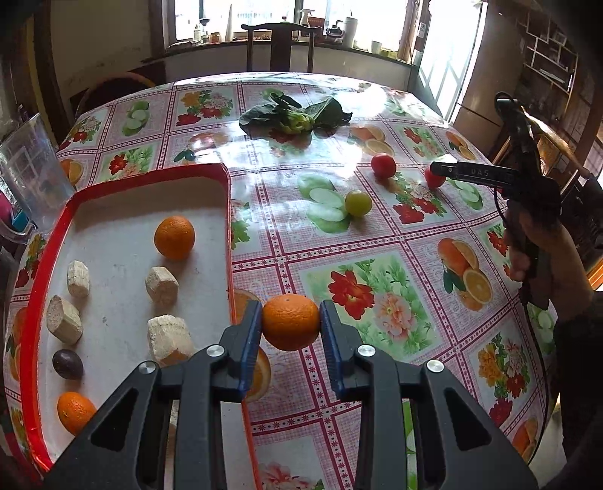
The red tray near <150, 179> has a depth from the camera of 207 mm.
Pixel <280, 256> lies at a distance from the red tray near <150, 179> of about 161 mm.
From the viewpoint of this photo, pixel <280, 256> is 192 mm away.
The vector from pixel <457, 331> to the leafy green vegetable near <298, 115> has a length of 321 mm.
A string stretched from pixel <450, 270> to pixel <463, 131> would measure 1480 mm.
In the depth comparison of pixel <457, 331> and the leafy green vegetable near <298, 115>, the closer one is pixel <457, 331>.
The 3D distance between pixel <411, 392> and pixel <272, 418> comes to 96 mm.
Pixel <265, 69> has a depth from the camera of 1101 mm.
